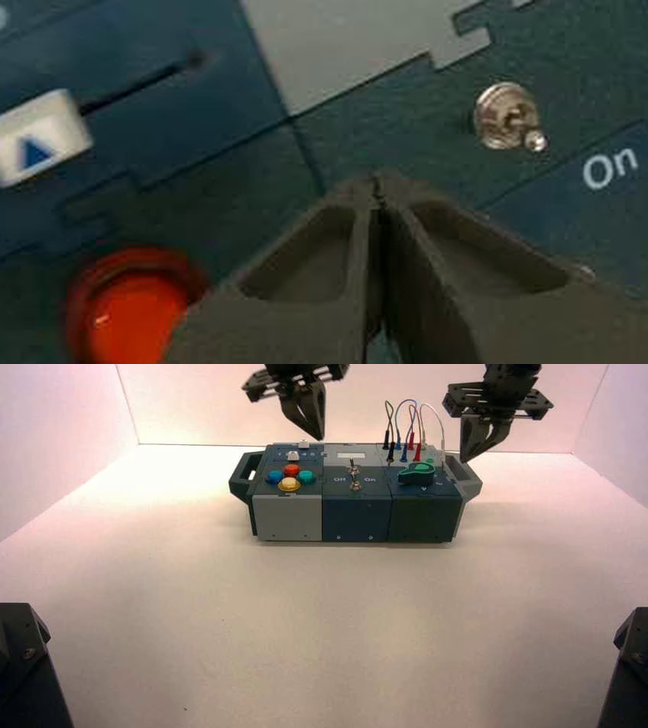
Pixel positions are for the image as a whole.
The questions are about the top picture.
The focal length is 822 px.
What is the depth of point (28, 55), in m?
0.172
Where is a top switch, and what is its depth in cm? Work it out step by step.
Location: (510, 118)
Endpoints: (510, 82), (510, 149)
Size in pixels = 149 - 82 = 67 px
Actual size ≈ 1.7 cm
Depth = focal length × actual size / size in pixels = 822 × 1.7 / 67 = 20.9 cm
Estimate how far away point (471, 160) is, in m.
0.205
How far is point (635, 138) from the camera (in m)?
0.218
